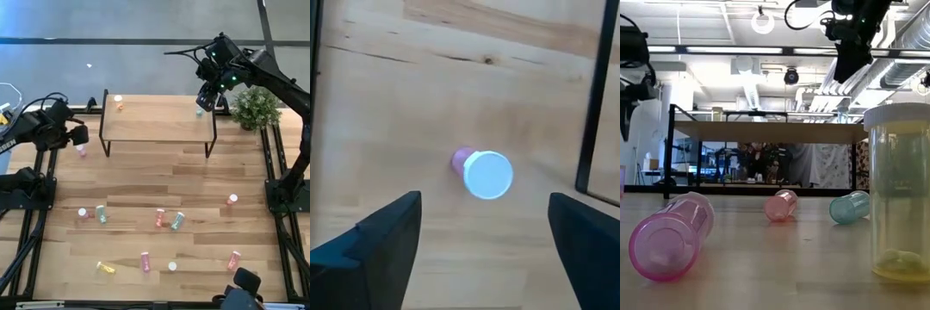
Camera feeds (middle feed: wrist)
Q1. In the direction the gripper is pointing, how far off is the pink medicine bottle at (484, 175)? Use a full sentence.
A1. The fingertips would come level with the pink medicine bottle at (484, 175) after a forward move of 0.043m.

